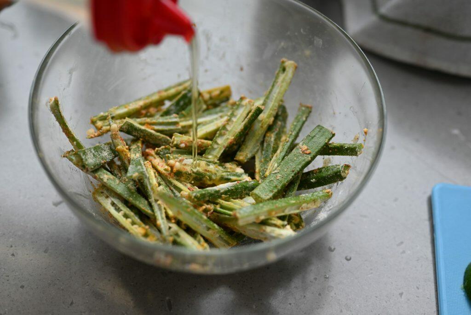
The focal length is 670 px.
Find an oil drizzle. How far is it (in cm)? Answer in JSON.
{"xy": [194, 95], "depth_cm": 37.9}
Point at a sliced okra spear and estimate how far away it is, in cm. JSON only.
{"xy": [268, 110], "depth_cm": 43.2}
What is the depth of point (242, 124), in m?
0.42
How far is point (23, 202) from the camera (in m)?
0.44
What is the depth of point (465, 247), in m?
0.43
